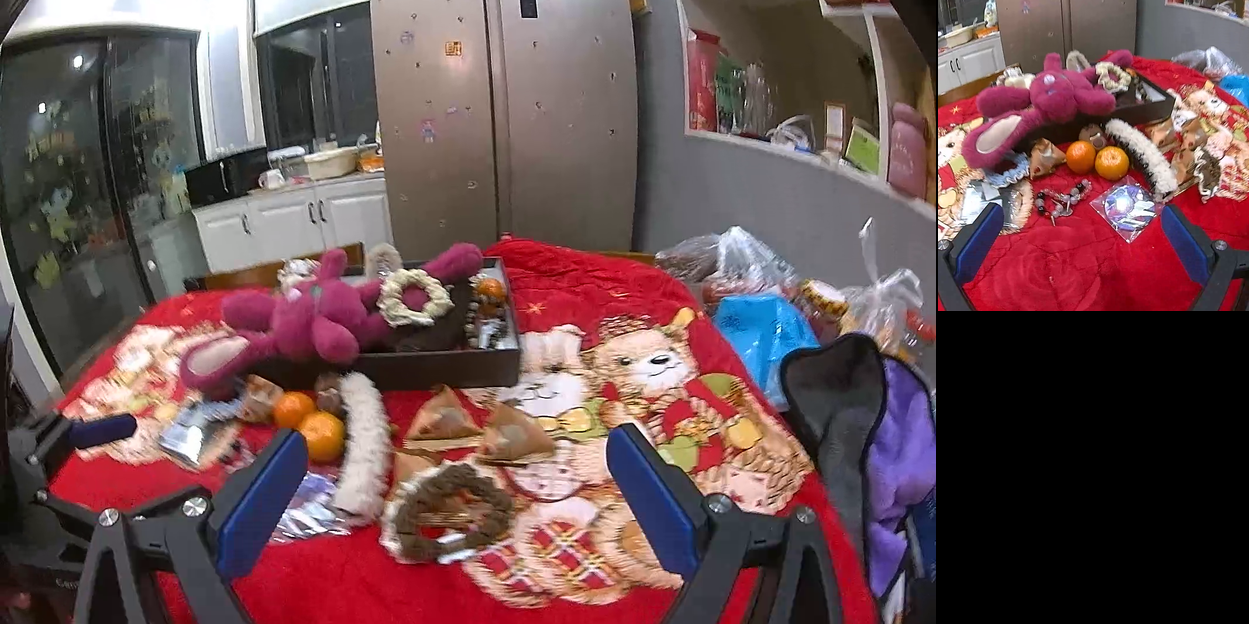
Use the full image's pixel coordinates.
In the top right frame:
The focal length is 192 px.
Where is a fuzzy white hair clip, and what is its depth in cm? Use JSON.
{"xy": [1143, 162], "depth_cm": 21.3}
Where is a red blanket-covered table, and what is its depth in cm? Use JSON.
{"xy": [1117, 281], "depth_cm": 13.8}
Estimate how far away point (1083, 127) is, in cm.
26.3
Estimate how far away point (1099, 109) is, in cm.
23.3
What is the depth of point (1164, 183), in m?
0.189
